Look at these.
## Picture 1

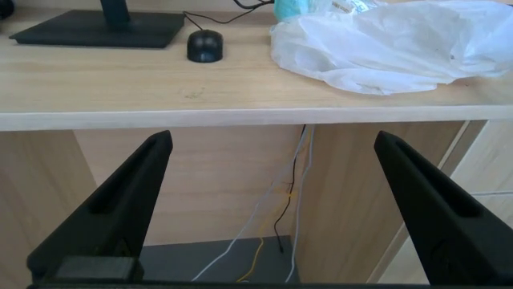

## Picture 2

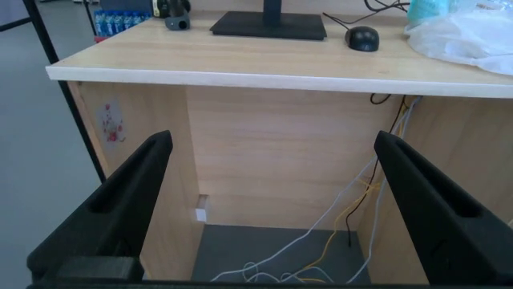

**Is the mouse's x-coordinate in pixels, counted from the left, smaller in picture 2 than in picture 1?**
no

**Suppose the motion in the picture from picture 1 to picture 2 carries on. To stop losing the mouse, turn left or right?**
right

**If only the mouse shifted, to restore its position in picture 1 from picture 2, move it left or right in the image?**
left

